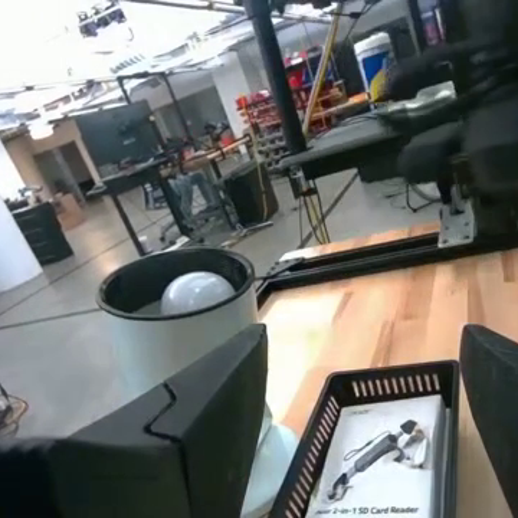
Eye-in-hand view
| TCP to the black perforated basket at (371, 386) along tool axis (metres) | 0.27 |
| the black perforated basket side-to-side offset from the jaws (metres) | right 0.03 |
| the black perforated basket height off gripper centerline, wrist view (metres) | down 0.20 |
